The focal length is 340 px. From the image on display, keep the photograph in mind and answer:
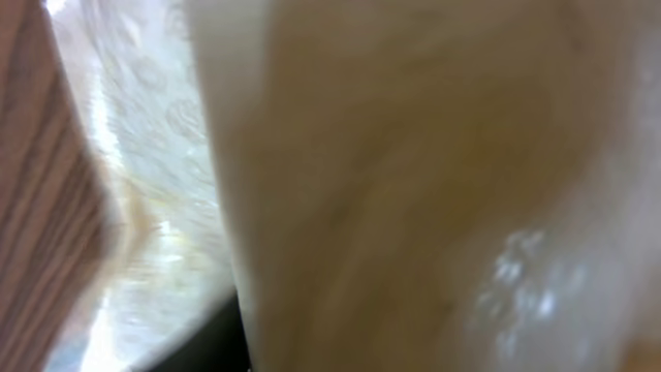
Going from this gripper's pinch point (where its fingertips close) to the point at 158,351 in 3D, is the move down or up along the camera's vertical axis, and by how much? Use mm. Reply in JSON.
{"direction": "down", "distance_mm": 31}

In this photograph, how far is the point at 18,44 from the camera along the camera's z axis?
10.9 centimetres

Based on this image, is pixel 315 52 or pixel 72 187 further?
pixel 72 187

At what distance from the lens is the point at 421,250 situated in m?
0.098

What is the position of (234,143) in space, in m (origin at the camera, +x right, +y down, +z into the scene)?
(-0.029, -0.013, 0.101)

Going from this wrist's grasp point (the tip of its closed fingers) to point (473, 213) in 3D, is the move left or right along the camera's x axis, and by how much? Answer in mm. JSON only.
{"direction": "right", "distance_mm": 41}

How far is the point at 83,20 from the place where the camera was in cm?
10.1

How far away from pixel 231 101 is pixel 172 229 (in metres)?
0.049

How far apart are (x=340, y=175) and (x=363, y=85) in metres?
0.026

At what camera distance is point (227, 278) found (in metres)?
0.112

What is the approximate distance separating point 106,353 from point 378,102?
0.147 meters

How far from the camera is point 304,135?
9.9cm

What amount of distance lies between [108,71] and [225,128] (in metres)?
0.042

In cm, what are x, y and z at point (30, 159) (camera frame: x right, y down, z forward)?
(-11.0, -1.0, 12.1)

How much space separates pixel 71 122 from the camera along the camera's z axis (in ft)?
0.367

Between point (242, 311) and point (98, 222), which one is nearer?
point (242, 311)

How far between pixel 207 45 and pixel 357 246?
2.86 inches

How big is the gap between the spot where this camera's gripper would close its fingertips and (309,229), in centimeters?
2.2

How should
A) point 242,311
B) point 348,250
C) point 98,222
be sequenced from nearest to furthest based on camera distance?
point 242,311 < point 348,250 < point 98,222

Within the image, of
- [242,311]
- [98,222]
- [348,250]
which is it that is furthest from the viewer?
[98,222]

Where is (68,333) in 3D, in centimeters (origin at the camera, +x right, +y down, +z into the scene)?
(-11.1, 6.2, 14.0)

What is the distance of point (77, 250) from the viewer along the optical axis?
126 mm

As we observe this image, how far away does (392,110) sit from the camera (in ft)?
0.312

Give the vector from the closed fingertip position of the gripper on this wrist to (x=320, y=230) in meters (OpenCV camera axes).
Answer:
(-0.002, -0.020, 0.006)

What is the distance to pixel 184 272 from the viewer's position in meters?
0.116

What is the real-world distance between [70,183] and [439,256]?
0.128 meters

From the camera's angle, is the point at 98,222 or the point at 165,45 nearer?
the point at 165,45
